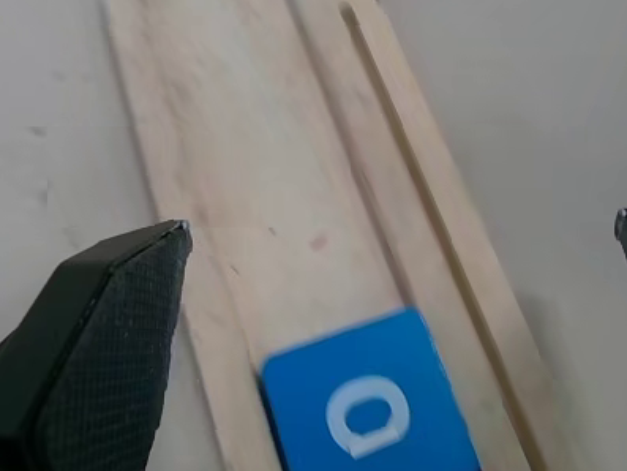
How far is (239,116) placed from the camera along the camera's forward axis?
136mm

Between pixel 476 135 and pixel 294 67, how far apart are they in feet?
0.141

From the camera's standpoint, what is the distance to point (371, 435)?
0.350 ft

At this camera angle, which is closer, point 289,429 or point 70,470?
point 70,470

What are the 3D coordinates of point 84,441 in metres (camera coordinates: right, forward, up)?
(-0.024, 0.068, -0.022)

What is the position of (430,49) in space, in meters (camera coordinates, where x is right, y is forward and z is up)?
(0.026, 0.134, 0.041)

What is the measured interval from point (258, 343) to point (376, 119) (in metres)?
0.053

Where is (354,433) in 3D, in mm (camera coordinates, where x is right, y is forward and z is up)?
(7, 107, -33)

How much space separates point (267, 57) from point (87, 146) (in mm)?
43

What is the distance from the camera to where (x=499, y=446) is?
0.366 ft

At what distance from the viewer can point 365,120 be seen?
133 millimetres

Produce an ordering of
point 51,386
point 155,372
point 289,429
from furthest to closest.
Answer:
point 289,429
point 155,372
point 51,386

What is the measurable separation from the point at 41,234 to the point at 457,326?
3.28 inches

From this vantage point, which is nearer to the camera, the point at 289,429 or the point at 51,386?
the point at 51,386

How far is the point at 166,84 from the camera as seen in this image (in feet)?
0.452

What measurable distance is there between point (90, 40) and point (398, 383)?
0.099m

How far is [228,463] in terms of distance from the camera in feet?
0.364

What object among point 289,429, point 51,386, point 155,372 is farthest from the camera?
point 289,429

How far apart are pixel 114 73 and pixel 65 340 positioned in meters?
0.085

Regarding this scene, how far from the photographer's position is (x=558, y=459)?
0.360ft

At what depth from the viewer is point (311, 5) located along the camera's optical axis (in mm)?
140

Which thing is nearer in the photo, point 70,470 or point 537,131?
point 70,470

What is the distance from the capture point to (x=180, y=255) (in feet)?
0.326
